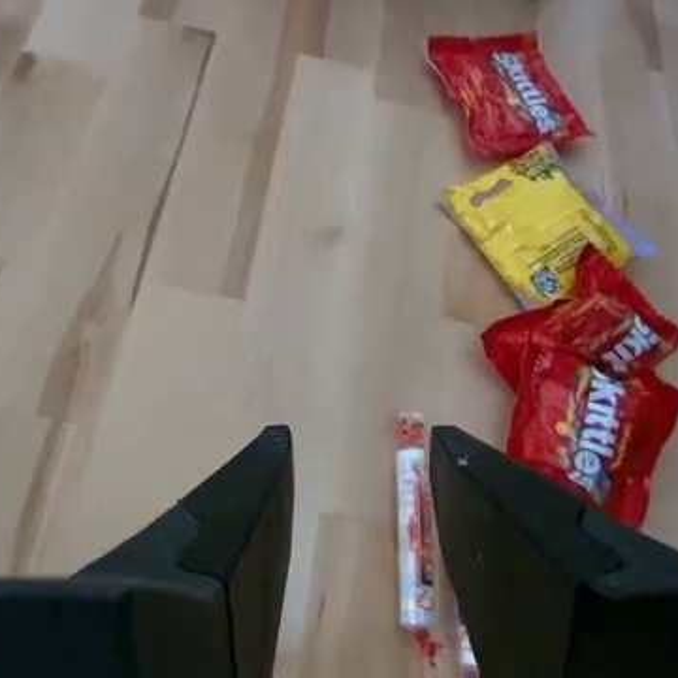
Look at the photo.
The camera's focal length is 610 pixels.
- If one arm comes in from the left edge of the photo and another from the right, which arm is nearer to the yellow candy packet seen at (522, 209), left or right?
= right
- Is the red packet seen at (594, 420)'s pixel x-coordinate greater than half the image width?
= yes
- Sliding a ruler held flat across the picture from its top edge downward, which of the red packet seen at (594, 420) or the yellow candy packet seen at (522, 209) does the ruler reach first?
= the yellow candy packet
